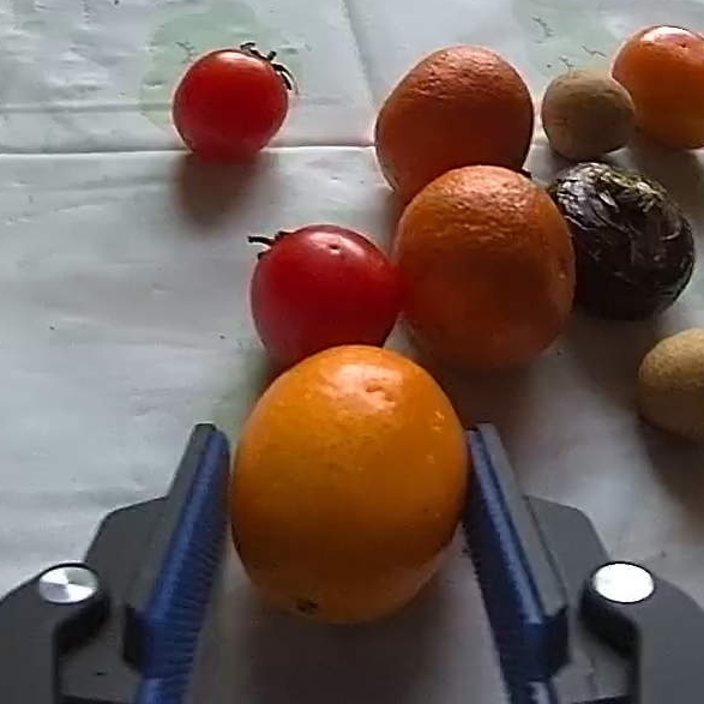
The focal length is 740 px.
Measured across, the orange at (349, 458) comes to 34 millimeters.
Straight-line distance, the tomato at (323, 290) to the orange at (349, 458): 38 millimeters.
The camera's distance to the tomato at (323, 290) comes out to 130 millimeters.
